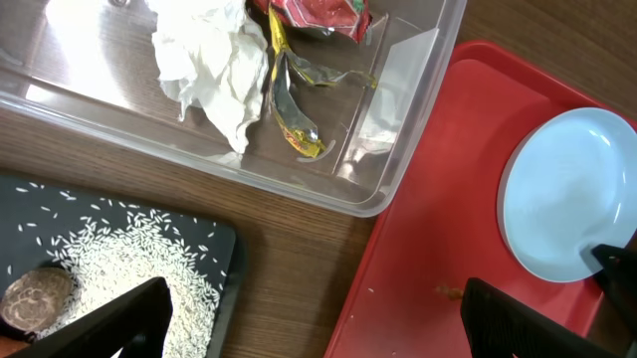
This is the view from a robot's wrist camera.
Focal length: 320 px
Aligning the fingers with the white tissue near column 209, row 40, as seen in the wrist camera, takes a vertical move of 61mm up.
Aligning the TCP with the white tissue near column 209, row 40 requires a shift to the left.
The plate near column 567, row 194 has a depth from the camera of 349mm.
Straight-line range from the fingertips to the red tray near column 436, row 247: 263mm.
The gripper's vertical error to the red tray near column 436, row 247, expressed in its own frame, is 133mm down.
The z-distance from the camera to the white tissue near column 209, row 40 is 230mm.
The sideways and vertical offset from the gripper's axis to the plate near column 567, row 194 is 272mm to the right and 96mm down.
